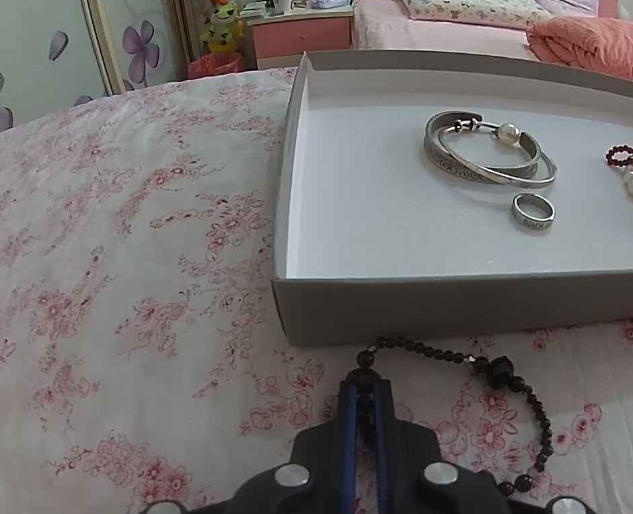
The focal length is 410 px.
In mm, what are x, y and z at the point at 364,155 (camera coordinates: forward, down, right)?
(218, -55, 25)

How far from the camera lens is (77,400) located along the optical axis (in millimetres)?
131

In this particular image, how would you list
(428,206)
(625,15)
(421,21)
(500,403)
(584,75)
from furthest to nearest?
1. (625,15)
2. (421,21)
3. (584,75)
4. (428,206)
5. (500,403)

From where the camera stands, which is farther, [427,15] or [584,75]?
[427,15]

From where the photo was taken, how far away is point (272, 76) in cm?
32.3

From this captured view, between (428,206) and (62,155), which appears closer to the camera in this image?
(428,206)

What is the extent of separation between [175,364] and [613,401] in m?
0.158

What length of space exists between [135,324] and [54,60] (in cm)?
124.7

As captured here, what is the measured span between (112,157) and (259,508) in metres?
0.259

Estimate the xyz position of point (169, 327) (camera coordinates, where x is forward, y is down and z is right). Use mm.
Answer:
(152, 26, -58)

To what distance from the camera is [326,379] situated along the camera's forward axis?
0.132 m

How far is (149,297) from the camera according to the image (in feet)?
0.538

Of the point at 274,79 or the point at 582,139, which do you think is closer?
the point at 582,139

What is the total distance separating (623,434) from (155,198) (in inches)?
9.45

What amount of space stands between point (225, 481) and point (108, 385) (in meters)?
0.060

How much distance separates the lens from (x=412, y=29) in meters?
1.359

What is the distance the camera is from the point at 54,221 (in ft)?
0.698

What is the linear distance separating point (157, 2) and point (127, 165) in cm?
184.8

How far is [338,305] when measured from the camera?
12.1 centimetres

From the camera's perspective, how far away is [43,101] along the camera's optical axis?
0.936 metres

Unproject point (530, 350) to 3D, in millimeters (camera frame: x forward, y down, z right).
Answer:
(130, 33, 75)

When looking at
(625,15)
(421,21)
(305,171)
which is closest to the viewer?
(305,171)

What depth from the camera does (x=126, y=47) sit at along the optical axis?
1.348 m
